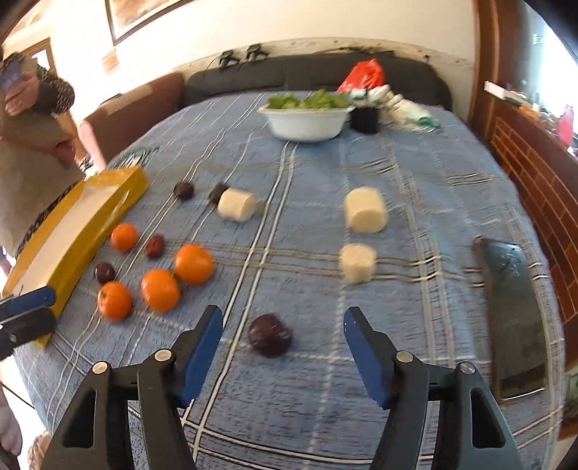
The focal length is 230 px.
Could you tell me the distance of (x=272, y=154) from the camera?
1.059 ft

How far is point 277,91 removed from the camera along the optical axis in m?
1.27

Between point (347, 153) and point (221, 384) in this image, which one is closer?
point (221, 384)

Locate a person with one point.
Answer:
(25, 150)

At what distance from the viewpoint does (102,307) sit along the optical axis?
144mm

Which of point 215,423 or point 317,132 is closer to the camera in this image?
point 215,423

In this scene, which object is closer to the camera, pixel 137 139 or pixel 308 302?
pixel 308 302

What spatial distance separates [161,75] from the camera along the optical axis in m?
1.50

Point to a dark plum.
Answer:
(269,335)

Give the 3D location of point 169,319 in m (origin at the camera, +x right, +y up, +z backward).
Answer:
(-0.097, -0.068, -0.162)

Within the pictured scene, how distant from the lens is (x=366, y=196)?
0.20m

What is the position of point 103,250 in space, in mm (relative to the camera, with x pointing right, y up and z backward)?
(-245, -16, -234)

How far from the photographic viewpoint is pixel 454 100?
3.479 ft

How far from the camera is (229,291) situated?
0.18m

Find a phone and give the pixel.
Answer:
[512, 309]

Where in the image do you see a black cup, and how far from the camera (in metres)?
(365, 118), 0.342 metres

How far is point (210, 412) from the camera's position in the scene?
110 millimetres

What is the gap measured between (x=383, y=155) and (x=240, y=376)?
30.9 centimetres

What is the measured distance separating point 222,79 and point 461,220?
1.66 m

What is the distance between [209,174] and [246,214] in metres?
0.13

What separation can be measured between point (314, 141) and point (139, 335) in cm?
32.7
